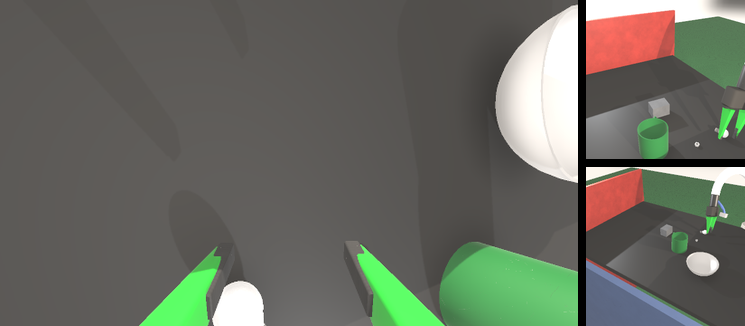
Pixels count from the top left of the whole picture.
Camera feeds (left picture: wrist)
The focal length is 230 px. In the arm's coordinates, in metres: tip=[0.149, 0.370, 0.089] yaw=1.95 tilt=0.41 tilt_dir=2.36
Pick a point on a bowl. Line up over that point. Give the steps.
Bowl: at (557, 98)
Where the gripper would land: (268, 230)
Error right in the image ≈ 0.336 m
Error up in the image ≈ 0.108 m
Image right, in the arm's axes = (cos(yaw), sin(yaw)) = (cos(1.95), sin(1.95)) = (-0.370, 0.929)
Image up, in the arm's axes = (-sin(yaw), cos(yaw)) = (-0.929, -0.370)
Move = error right · image right + error up · image up = 0.336 · (-0.370, 0.929) + 0.108 · (-0.929, -0.370) = (-0.225, 0.272) m
Target = tip + move = (0.149, 0.370) + (-0.225, 0.272) = (-0.076, 0.642) m
Distance to move = √((-0.225)² + 0.272²) = 0.353 m
Lined up before the move (within 0.02 m)? 0.353 ≥ 0.02, so no
